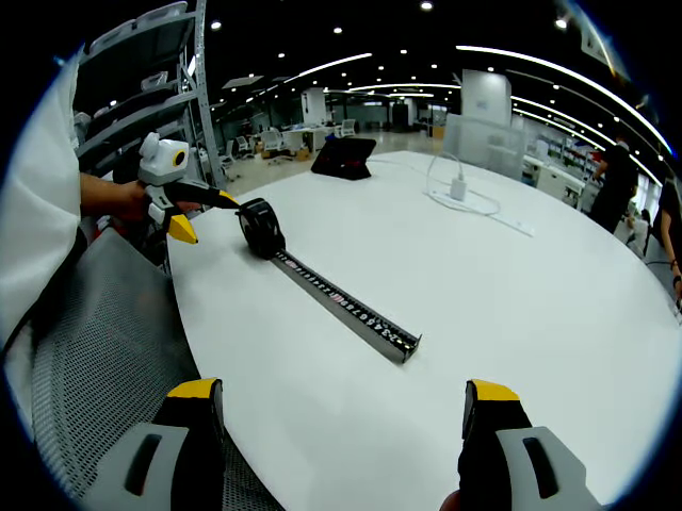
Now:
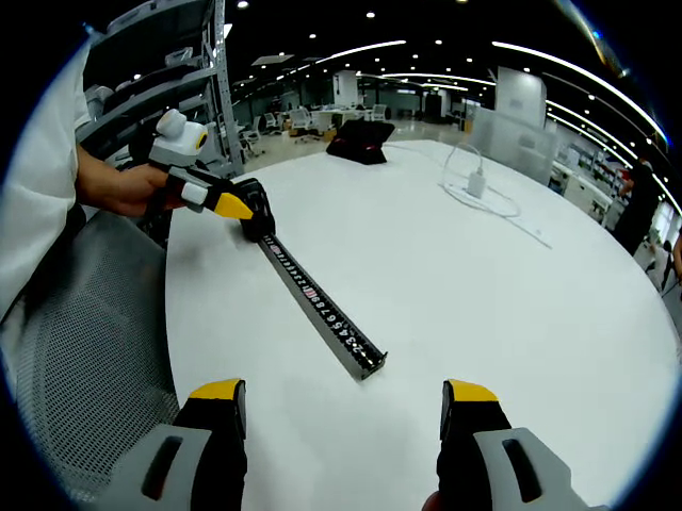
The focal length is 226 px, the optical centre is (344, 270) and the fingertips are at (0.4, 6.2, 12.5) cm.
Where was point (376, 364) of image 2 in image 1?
[413, 347]
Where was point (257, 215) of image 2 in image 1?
[269, 233]
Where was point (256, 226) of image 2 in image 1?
[267, 244]
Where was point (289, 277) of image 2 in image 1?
[312, 287]
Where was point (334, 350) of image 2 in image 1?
[370, 342]
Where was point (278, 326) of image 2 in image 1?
[311, 331]
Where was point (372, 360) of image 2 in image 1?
[408, 345]
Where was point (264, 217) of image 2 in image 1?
[274, 236]
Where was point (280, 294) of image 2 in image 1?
[306, 303]
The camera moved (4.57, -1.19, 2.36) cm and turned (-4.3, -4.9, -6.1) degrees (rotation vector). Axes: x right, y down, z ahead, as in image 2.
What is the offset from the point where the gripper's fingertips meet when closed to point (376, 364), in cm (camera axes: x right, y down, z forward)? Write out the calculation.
Match in image 1: (413, 347)
Lens distortion: small
Without the rotation = (413, 347) rotated by (4.3, 4.9, 6.1) degrees = (425, 338)
Shift in x = 425 - 376 = 49 px
Pixels from centre = 425 - 344 = 81 px
Depth = (focal length × move right - pixels from centre × move ahead) / shift = (226 × 4.57 - 81 × 2.36) / 49 = (1032.82 - 191.16) / 49 = 841.66 / 49 = 17.2 cm
Right of the camera ≈ 2.6 cm
Down from the camera ≈ 7.6 cm
Offset = (right, down, depth) - fingertips = (2.6, 7.6, 17.2) - (0.4, 6.2, 12.5) = (2.2, 1.4, 4.7) cm
Between the fingers? no
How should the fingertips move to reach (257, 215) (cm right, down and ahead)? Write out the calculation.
Match in image 1: (269, 233)
Lens distortion: too large to triangulate
Depth by eye ≈ 30.0 cm
Right of the camera ≈ -12.5 cm
Down from the camera ≈ -7.9 cm
Offset = (right, down, depth) - fingertips = (-12.5, -7.9, 30.0) - (0.4, 6.2, 12.5) = (-12.9, -14.1, 17.5) cm
Between the fingers? no
